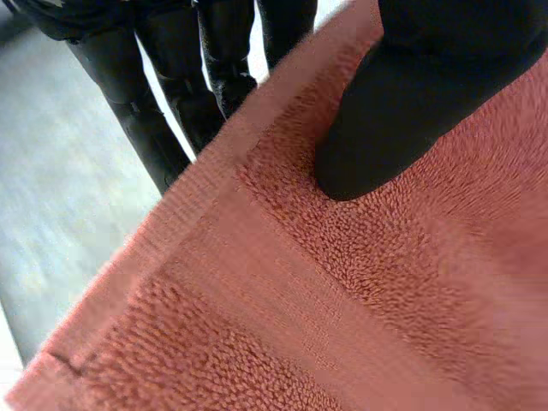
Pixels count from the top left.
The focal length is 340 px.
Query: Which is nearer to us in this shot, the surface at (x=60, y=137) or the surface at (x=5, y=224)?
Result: The surface at (x=5, y=224).
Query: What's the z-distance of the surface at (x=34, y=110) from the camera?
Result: 89.0 cm.
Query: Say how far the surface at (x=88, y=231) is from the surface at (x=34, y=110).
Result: 48.2 cm.
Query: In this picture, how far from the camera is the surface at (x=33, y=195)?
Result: 72.7 cm.
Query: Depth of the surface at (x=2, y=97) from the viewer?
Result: 95.7 cm.
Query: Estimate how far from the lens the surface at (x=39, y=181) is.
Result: 74.5 cm.
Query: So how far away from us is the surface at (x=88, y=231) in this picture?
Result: 64.6 cm.
